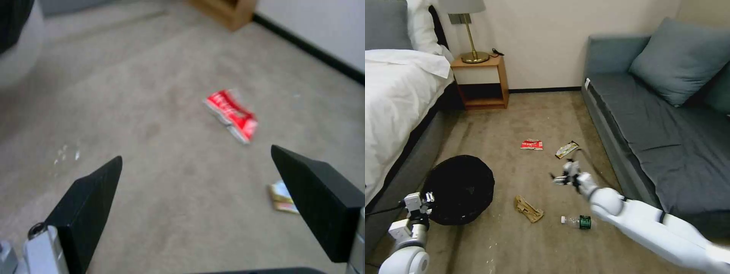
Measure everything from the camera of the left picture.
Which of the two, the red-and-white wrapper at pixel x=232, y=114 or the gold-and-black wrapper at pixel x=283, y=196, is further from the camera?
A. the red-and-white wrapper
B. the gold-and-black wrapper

A. the red-and-white wrapper

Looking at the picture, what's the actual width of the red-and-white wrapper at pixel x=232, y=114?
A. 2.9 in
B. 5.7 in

A. 2.9 in

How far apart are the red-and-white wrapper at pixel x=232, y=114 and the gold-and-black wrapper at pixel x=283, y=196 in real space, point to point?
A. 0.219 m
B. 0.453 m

A. 0.219 m

